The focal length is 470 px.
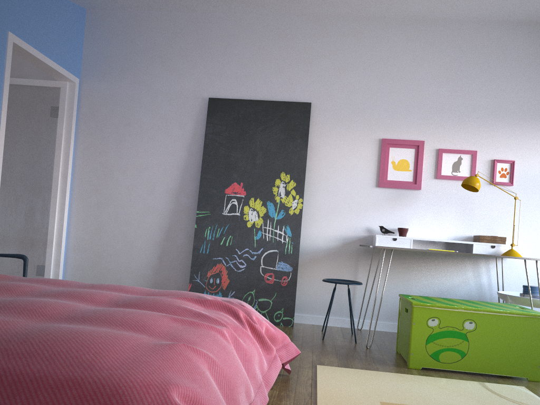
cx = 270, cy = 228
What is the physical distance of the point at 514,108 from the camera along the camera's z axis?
4116 mm

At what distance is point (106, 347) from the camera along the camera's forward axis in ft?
3.79

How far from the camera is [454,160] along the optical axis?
4148mm

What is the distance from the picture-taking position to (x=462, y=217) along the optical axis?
414cm

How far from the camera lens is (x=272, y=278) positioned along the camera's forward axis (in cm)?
409

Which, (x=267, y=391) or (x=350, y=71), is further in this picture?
(x=350, y=71)

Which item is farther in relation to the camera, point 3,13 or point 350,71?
point 350,71

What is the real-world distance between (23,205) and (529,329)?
169 inches

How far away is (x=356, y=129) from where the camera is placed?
4246 mm

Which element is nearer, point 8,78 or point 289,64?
point 8,78

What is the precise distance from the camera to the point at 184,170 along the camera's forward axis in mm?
4393

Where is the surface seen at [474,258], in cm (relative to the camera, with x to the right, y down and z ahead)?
(180, 26, 412)

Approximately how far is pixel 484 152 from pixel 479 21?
1174 millimetres

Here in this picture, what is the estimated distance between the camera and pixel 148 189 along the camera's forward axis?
4.42 m

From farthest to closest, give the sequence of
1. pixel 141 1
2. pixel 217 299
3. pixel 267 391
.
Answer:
pixel 141 1 → pixel 217 299 → pixel 267 391

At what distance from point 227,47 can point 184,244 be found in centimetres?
189

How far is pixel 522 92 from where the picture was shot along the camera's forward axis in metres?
4.11

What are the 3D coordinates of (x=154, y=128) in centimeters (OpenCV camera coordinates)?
(-109, -94, 443)

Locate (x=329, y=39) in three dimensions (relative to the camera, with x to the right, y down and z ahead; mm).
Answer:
(550, -1737, 4293)

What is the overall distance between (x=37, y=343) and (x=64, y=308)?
1.47 ft

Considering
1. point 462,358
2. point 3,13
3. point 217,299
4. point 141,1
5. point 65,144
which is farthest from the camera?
point 65,144

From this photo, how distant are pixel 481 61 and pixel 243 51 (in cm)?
215

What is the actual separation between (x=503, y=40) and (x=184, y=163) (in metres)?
3.08
